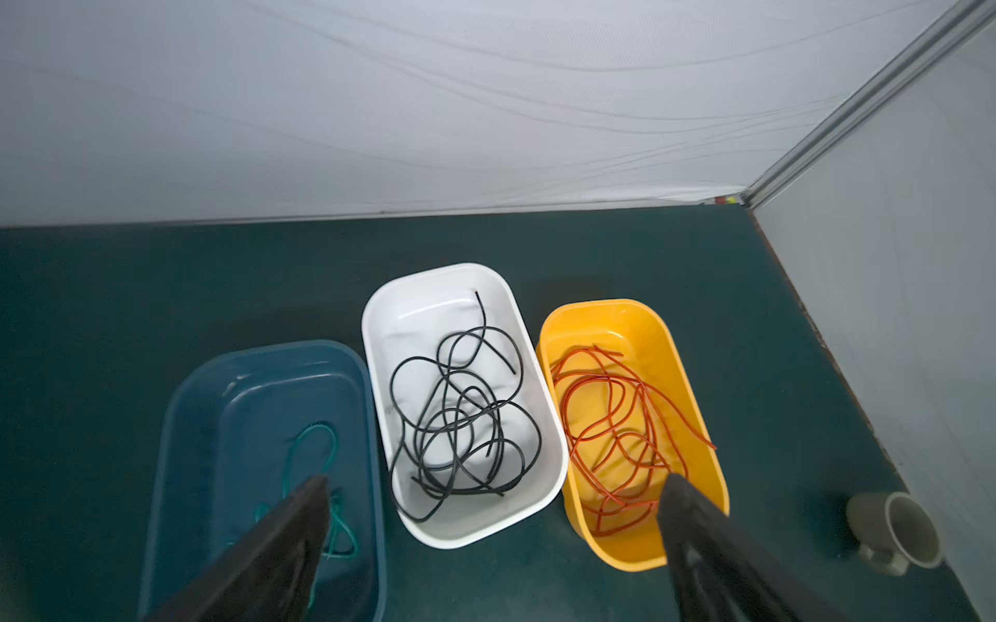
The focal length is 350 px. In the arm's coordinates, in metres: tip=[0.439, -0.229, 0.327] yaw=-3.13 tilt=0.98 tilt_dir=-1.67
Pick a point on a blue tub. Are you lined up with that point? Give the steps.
Blue tub: at (258, 377)
Where the gripper would land if it went straight down: (436, 503)
Error right in the picture ~ -0.190 m
Error up in the picture ~ 0.108 m
Picture right, in the arm's axes = (cos(yaw), sin(yaw)) = (cos(-3.13), sin(-3.13)) = (-1.000, -0.012)
Picture up, in the arm's axes = (-sin(yaw), cos(yaw)) = (0.012, -1.000)
Move = error right * picture right + error up * picture up = -0.190 * (-1.000, -0.012) + 0.108 * (0.012, -1.000) = (0.191, -0.106) m
New position = tip + move = (0.439, -0.229) + (0.191, -0.106) = (0.630, -0.335) m
Distance to move = sqrt(0.191**2 + (-0.106)**2) = 0.218 m
Lined up (within 0.02 m)? 0.218 >= 0.02, so no
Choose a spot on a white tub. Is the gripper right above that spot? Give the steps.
White tub: at (420, 301)
Where the gripper would land if it went straight down: (436, 503)
Error right in the picture ~ -0.033 m
Error up in the picture ~ 0.200 m
Picture right, in the arm's axes = (cos(yaw), sin(yaw)) = (cos(-3.13), sin(-3.13)) = (-1.000, -0.012)
Picture up, in the arm's axes = (-sin(yaw), cos(yaw)) = (0.012, -1.000)
Move = error right * picture right + error up * picture up = -0.033 * (-1.000, -0.012) + 0.200 * (0.012, -1.000) = (0.035, -0.200) m
New position = tip + move = (0.439, -0.229) + (0.035, -0.200) = (0.474, -0.429) m
Distance to move = sqrt(0.035**2 + (-0.200)**2) = 0.203 m
Lined up (within 0.02 m)? 0.203 >= 0.02, so no
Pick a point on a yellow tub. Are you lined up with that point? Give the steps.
Yellow tub: at (593, 323)
Where the gripper would land if it went straight down: (436, 503)
Error right in the picture ~ 0.188 m
Error up in the picture ~ 0.191 m
Picture right, in the arm's axes = (cos(yaw), sin(yaw)) = (cos(-3.13), sin(-3.13)) = (-1.000, -0.012)
Picture up, in the arm's axes = (-sin(yaw), cos(yaw)) = (0.012, -1.000)
Move = error right * picture right + error up * picture up = 0.188 * (-1.000, -0.012) + 0.191 * (0.012, -1.000) = (-0.186, -0.193) m
New position = tip + move = (0.439, -0.229) + (-0.186, -0.193) = (0.253, -0.422) m
Distance to move = sqrt((-0.186)**2 + (-0.193)**2) = 0.268 m
Lined up (within 0.02 m)? 0.268 >= 0.02, so no
